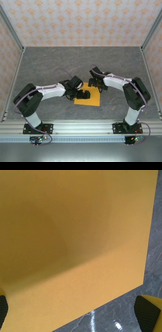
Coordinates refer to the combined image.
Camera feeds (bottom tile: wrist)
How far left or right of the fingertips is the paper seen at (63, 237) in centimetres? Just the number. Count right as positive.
-0.5
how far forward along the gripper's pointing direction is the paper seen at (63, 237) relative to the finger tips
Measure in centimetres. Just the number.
2.8
